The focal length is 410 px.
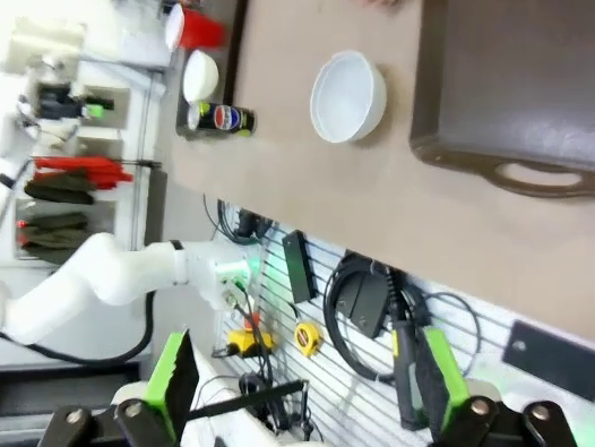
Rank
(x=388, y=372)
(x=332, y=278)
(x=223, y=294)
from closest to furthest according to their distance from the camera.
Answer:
(x=388, y=372), (x=332, y=278), (x=223, y=294)

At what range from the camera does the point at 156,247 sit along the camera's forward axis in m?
0.935

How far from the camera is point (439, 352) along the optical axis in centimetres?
11.3

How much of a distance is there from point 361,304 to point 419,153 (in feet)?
1.179

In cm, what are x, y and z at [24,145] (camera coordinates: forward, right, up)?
(77.1, -61.5, 17.5)

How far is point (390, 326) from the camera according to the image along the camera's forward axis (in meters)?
0.654

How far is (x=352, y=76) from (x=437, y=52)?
0.436 ft

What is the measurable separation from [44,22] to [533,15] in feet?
14.480

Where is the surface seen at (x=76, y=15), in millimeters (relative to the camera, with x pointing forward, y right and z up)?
(3390, -2257, 2119)

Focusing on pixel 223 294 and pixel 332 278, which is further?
pixel 223 294

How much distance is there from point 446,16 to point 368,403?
2.090 ft

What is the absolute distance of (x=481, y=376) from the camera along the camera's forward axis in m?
0.512

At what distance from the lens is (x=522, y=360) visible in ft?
1.500

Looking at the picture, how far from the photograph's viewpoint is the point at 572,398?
39.4 cm

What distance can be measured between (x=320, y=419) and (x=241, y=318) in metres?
0.332

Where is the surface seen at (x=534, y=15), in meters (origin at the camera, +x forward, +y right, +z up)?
(0.309, 0.224, 0.197)

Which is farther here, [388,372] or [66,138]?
[66,138]

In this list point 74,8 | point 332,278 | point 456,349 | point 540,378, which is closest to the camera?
point 540,378

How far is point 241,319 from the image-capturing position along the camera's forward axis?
3.340 feet

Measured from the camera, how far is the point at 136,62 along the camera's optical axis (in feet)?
12.529

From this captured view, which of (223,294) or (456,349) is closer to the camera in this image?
(456,349)

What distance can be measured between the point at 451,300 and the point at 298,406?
1.346 feet

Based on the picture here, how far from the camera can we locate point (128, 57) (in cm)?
376.9
